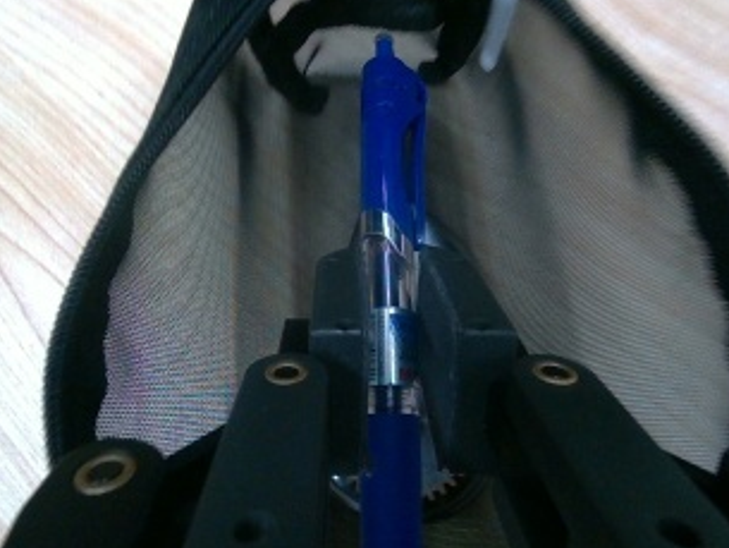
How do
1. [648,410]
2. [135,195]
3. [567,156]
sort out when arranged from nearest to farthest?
[135,195] < [648,410] < [567,156]

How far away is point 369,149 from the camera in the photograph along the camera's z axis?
0.113 meters

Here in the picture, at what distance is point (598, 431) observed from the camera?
62 millimetres

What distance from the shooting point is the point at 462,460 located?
7.9cm

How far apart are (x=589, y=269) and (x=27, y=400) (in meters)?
0.166

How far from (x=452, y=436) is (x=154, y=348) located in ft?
0.332

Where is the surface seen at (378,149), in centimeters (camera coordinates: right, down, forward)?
(0.3, -2.7, 11.1)

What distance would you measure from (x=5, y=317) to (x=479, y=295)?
0.471ft

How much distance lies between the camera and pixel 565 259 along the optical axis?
152 millimetres

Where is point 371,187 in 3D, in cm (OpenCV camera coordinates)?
(0.1, -1.8, 10.7)

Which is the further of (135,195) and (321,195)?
(321,195)

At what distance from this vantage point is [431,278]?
9.2 centimetres

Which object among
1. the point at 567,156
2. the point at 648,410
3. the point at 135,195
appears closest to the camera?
the point at 135,195

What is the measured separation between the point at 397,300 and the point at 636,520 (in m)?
0.055

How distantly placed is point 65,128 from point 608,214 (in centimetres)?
17.5

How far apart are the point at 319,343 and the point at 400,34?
9.8 cm

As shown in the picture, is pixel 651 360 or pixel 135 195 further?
pixel 651 360

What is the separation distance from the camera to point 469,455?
7.8cm

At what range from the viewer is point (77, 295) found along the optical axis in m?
0.073

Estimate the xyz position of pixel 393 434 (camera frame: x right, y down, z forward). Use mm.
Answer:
(5, 28, 92)

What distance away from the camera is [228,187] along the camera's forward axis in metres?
0.160

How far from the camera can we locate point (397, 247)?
101 millimetres
